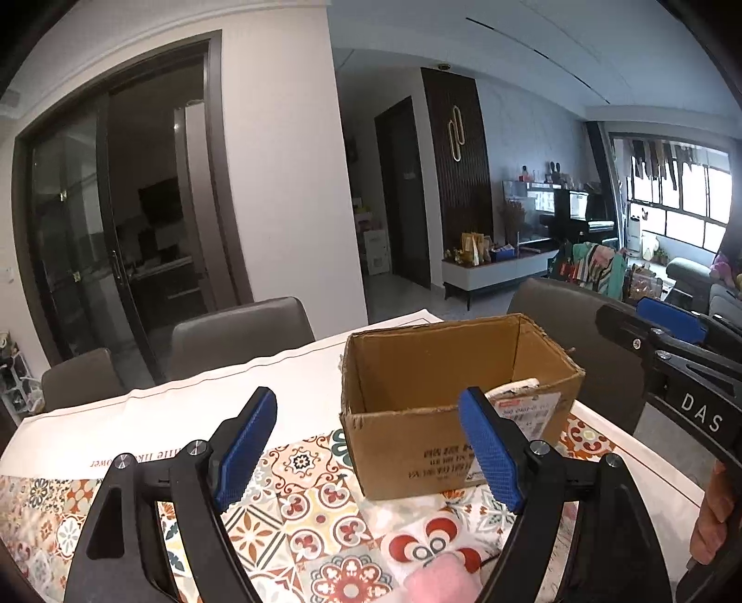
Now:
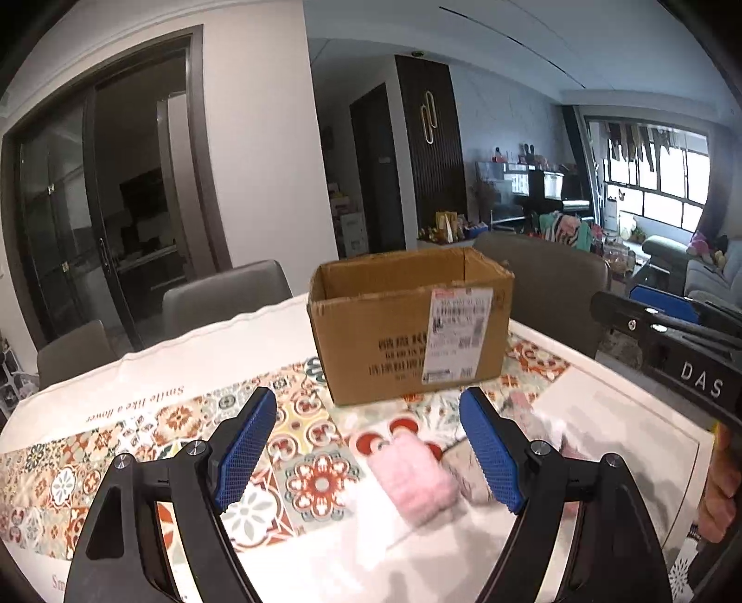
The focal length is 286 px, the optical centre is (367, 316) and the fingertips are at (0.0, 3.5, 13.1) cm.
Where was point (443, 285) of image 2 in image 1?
[509, 395]
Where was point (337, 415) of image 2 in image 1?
[368, 511]
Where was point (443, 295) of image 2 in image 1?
[507, 404]
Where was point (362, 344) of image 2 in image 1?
[405, 453]
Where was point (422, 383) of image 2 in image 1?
[465, 481]
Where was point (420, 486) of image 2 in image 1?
out of view
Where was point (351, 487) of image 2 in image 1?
[383, 595]
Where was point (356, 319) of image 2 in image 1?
[401, 432]
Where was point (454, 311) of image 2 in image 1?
[516, 417]
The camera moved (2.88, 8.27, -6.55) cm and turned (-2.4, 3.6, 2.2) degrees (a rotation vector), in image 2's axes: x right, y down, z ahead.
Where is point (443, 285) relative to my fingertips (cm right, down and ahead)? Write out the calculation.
Match in image 1: (509, 395)
Lens distortion: too large to triangulate
Estimated depth ≈ 28.4 cm
Right of the camera ≈ 7.7 cm
Down from the camera ≈ -3.1 cm
From the fingertips = (right, down, depth) - fingertips = (7.7, -3.1, 28.4) - (0.0, 3.5, 13.1) = (7.7, -6.6, 15.3) cm
Between the fingers? no
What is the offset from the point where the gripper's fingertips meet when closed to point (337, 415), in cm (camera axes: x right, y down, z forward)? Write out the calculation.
Match in image 1: (368, 511)
Lens distortion: too large to triangulate
Estimated depth ≈ 34.0 cm
Right of the camera ≈ -3.7 cm
Down from the camera ≈ 12.4 cm
From the fingertips = (right, down, depth) - fingertips = (-3.7, 12.4, 34.0) - (0.0, 3.5, 13.1) = (-3.7, 8.9, 20.9) cm
Between the fingers? no
